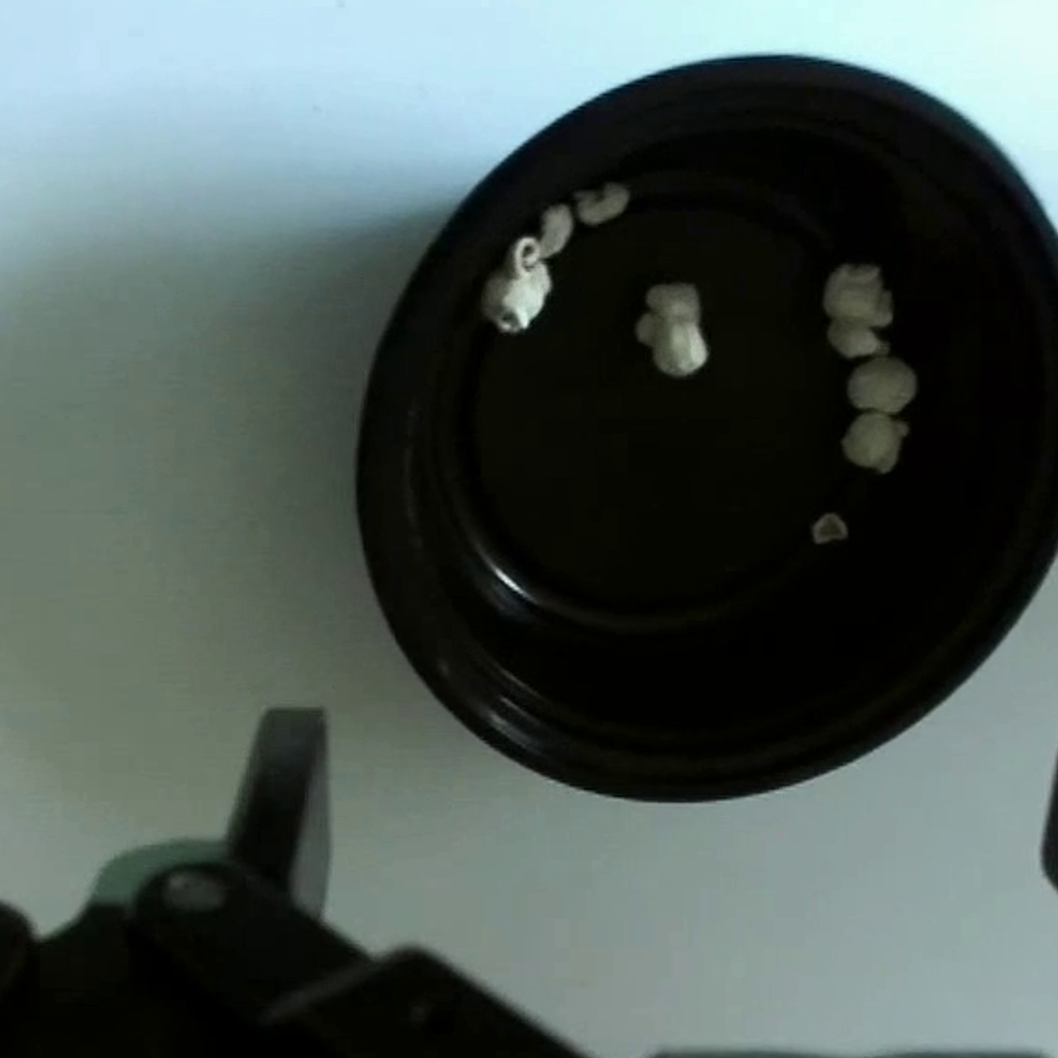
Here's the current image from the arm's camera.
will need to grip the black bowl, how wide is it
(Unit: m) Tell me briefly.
Around 0.175 meters, I'd say.
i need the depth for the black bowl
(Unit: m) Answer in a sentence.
The black bowl sits about 0.384 meters away.
